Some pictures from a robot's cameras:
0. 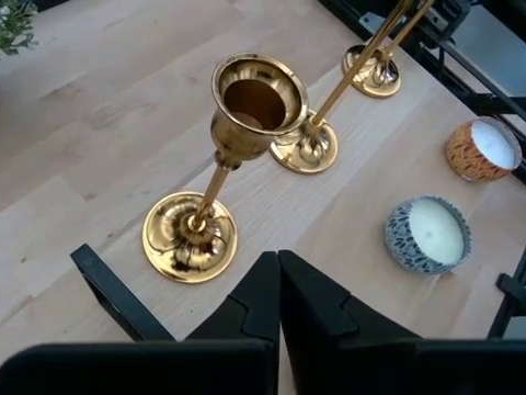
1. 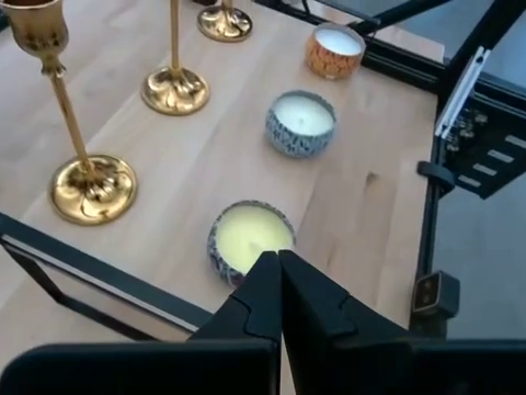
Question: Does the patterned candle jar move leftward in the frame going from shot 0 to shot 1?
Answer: Yes.

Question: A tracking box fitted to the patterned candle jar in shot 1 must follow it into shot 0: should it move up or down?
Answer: Down.

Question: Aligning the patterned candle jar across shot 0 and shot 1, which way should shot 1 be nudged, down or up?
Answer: Down.

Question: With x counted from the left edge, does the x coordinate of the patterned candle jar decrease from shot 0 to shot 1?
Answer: Yes.

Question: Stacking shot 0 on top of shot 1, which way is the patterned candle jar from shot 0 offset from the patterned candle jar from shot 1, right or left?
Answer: Right.

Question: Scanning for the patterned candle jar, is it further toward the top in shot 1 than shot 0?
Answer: Yes.

